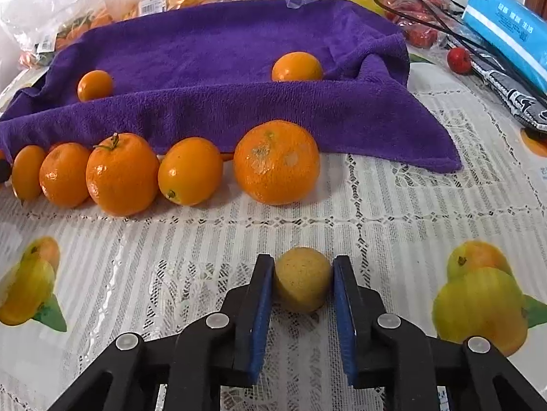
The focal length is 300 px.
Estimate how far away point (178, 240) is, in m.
0.137
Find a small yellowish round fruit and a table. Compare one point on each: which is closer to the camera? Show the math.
Small yellowish round fruit: pixel (303, 279), depth ≈ 10.6 cm
Table: pixel (395, 208), depth ≈ 15.0 cm
Compare the depths: 10.6 < 15.0
Closer to the camera: small yellowish round fruit
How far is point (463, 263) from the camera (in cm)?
12.8
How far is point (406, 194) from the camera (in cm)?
15.5
